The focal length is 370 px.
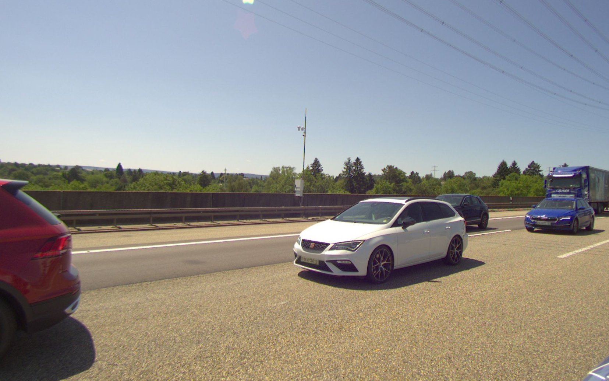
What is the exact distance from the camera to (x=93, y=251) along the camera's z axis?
945 cm

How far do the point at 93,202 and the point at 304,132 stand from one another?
1093 centimetres

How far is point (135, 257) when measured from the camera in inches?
323

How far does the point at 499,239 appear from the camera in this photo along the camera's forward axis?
12146mm

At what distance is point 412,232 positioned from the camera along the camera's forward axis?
673 centimetres

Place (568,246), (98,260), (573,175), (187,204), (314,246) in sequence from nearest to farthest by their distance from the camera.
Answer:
(314,246) < (98,260) < (568,246) < (187,204) < (573,175)

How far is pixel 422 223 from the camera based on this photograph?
704cm

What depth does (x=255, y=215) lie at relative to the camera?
749 inches

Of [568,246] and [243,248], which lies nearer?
[243,248]

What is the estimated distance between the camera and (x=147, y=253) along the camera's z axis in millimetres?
8764

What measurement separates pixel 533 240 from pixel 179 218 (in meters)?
13.9

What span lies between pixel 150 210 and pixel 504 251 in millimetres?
12396

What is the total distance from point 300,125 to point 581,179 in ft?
80.5

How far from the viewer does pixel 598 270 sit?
731 cm

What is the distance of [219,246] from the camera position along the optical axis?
33.0ft

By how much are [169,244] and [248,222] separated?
6.42m

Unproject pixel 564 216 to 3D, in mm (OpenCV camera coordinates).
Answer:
(10381, 1014, 14511)

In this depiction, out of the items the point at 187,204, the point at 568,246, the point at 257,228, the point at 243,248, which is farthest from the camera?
the point at 187,204

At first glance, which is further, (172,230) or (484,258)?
(172,230)

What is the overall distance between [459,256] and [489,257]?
4.57 ft

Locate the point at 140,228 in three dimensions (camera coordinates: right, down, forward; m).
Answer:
(-6.21, 1.37, 13.90)

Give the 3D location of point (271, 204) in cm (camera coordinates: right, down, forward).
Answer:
(-180, 73, 1965)

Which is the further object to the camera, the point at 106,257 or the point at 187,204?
the point at 187,204
